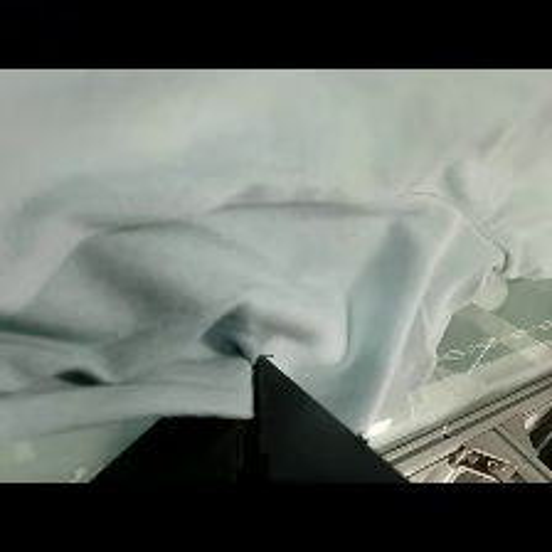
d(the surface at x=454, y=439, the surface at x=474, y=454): 2.0 cm.
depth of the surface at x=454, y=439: 38.5 cm.
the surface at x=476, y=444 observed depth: 39.2 cm.
